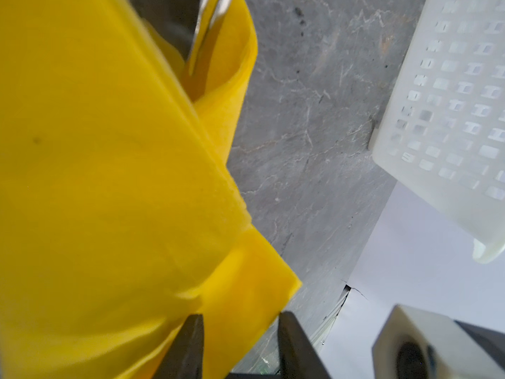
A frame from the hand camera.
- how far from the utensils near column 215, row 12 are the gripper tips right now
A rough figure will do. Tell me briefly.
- 10 cm, roughly.
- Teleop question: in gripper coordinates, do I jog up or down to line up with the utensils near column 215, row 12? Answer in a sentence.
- In the tool frame, the vertical direction toward the utensils near column 215, row 12 is up.
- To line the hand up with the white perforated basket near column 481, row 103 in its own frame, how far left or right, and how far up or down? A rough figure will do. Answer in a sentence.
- Shift 16 cm to the right and 7 cm up.
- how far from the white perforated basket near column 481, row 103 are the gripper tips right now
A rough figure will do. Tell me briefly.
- 20 cm, roughly.
